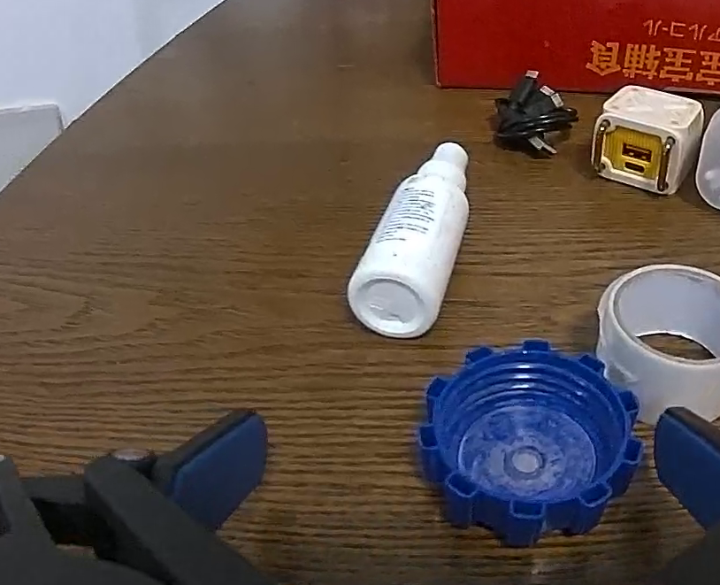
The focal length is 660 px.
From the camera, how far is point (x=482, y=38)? 13.7in
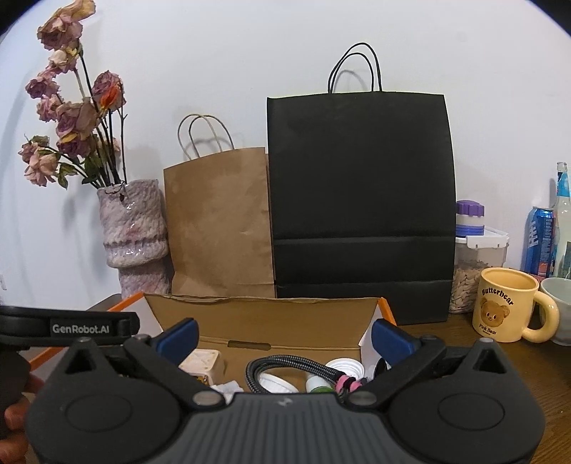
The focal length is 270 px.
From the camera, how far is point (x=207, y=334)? 13.6in
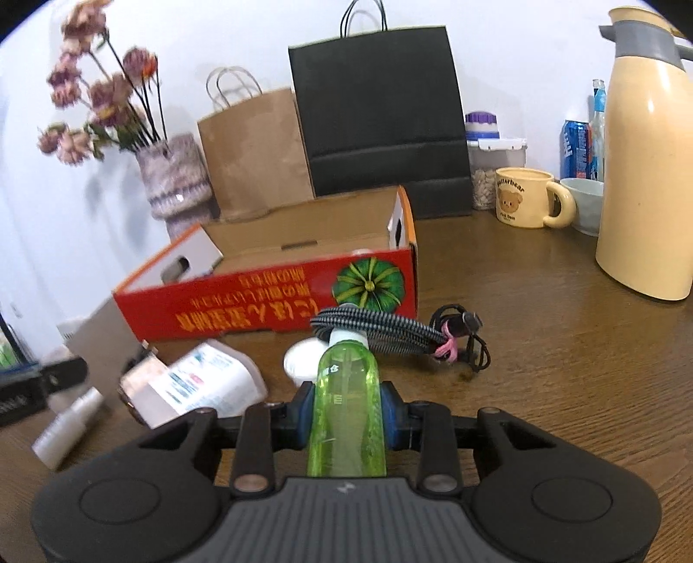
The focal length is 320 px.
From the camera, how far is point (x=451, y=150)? 17.4in
